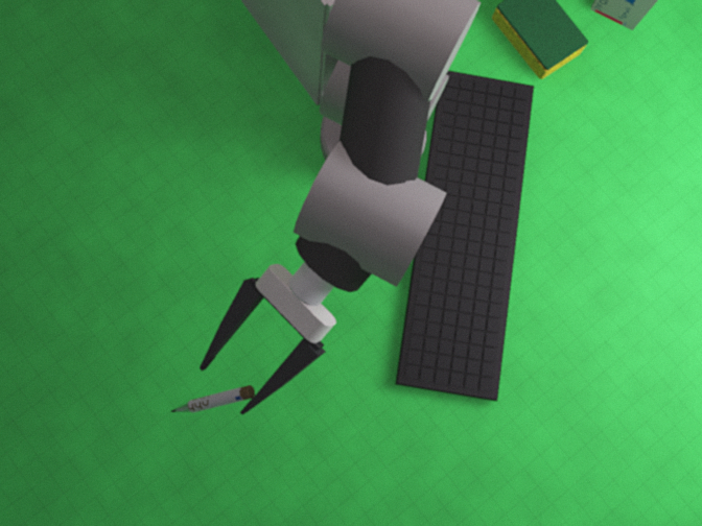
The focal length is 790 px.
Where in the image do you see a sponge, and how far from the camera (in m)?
[540,33], 1.078 m

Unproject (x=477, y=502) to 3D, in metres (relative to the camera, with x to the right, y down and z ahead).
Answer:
(0.157, 0.297, 0.977)

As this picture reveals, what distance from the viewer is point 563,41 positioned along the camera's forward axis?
42.43 inches

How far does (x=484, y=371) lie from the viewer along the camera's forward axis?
99.4cm

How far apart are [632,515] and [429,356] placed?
320 millimetres

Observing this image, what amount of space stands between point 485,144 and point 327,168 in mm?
388

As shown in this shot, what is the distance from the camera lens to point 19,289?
3.250 ft

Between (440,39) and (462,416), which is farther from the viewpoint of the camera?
(462,416)

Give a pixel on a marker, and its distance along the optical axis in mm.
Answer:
[217,400], 866 mm

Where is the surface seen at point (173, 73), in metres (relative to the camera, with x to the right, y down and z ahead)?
(-0.240, -0.257, 1.066)

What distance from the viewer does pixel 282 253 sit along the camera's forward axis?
102.5 centimetres

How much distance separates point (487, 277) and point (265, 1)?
1.477ft

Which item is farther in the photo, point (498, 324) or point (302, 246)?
point (498, 324)

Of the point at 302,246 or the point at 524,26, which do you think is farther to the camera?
the point at 524,26

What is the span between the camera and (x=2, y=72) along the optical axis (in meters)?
1.049

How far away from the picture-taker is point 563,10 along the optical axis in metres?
1.087

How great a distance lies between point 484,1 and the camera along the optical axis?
44.15 inches

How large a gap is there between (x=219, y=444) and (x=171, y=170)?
1.179ft

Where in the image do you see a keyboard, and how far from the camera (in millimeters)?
(467,239), 1032 millimeters

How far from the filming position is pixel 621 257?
3.465 feet
